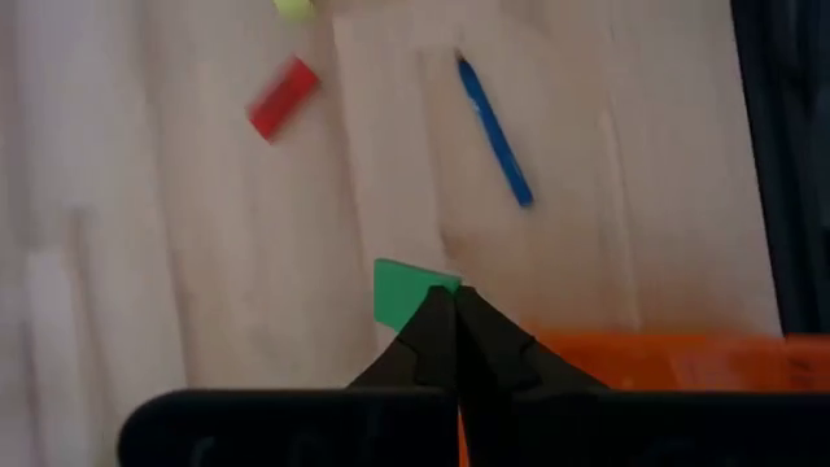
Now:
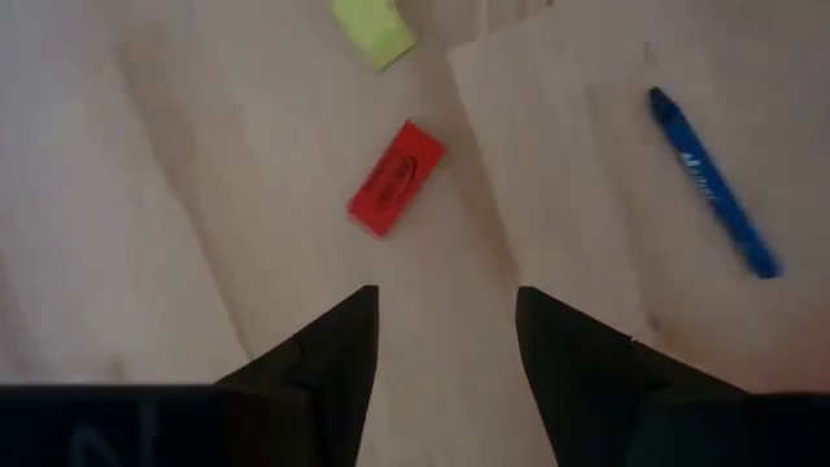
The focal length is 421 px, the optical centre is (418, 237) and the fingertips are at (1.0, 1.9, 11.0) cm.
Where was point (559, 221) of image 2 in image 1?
[387, 148]
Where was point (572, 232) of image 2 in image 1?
[395, 158]
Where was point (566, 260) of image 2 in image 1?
[388, 180]
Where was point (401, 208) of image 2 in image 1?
[281, 117]
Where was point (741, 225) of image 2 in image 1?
[505, 157]
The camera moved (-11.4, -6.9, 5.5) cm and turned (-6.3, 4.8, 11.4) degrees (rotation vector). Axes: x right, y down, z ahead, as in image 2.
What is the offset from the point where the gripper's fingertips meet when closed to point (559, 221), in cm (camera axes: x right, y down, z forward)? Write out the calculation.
Same point in image 1: (387, 148)
Lens distortion: small
With the camera's turn undone = (387, 148) rotated by (6.3, -4.8, -11.4) degrees = (328, 109)
Shift in x = 328 - 559 = -231 px
Pixels from centre = 328 - 418 = -90 px
Depth = (focal length * move right - pixels from centre * move ahead) / shift = (421 * (-11.4) - (-90) * 5.5) / (-231) = (-4799.4 - (-495)) / (-231) = -4304.4 / (-231) = 18.6 cm
Right of the camera = (x - centre x) * depth / focal length = (559 - 418) * 18.6 / 421 = 6.2 cm
Down from the camera = (y - centre y) * depth / focal length = (221 - 237) * 18.6 / 421 = -0.7 cm
Offset = (right, down, depth) - fingertips = (6.2, -0.7, 18.6) - (1.0, 1.9, 11.0) = (5.2, -2.6, 7.6) cm
Would the fingertips close on that exact spot? no
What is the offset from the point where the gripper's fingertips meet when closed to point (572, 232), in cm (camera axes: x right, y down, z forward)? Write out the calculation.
Same point in image 1: (395, 158)
Lens distortion: small
With the camera's turn undone = (395, 158) rotated by (6.3, -4.8, -11.4) degrees = (338, 118)
Shift in x = 338 - 572 = -234 px
Pixels from centre = 338 - 418 = -80 px
Depth = (focal length * move right - pixels from centre * move ahead) / shift = (421 * (-11.4) - (-80) * 5.5) / (-234) = (-4799.4 - (-440)) / (-234) = -4359.4 / (-234) = 18.6 cm
Right of the camera = (x - centre x) * depth / focal length = (572 - 418) * 18.6 / 421 = 6.8 cm
Down from the camera = (y - centre y) * depth / focal length = (232 - 237) * 18.6 / 421 = -0.2 cm
Offset = (right, down, depth) - fingertips = (6.8, -0.2, 18.6) - (1.0, 1.9, 11.0) = (5.8, -2.1, 7.6) cm
Would the fingertips close on that exact spot? no
